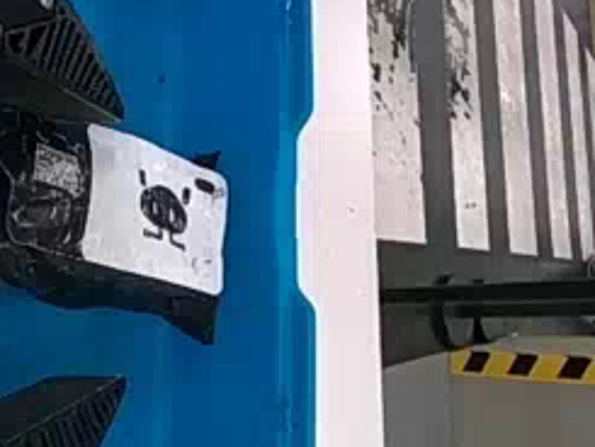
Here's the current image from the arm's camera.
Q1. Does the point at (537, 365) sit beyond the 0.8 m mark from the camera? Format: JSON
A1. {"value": true}

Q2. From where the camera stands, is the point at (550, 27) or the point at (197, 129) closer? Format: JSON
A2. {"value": "point at (197, 129)"}

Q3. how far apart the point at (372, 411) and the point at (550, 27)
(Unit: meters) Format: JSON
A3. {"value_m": 4.35}

